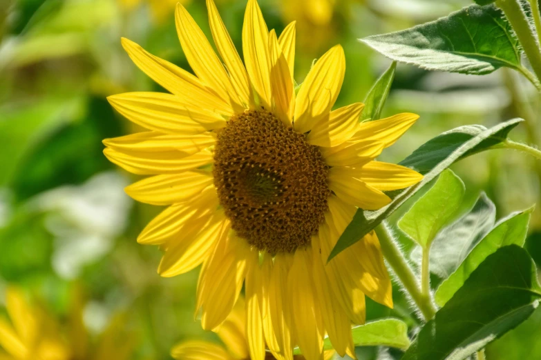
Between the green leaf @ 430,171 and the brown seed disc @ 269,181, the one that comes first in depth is the green leaf.
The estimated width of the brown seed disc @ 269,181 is 0.062 meters.
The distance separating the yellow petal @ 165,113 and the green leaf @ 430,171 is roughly 0.166 meters.
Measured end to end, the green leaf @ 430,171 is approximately 0.108 meters.
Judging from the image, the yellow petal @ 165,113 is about 0.066 meters long.
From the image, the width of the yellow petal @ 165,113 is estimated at 0.021 meters.
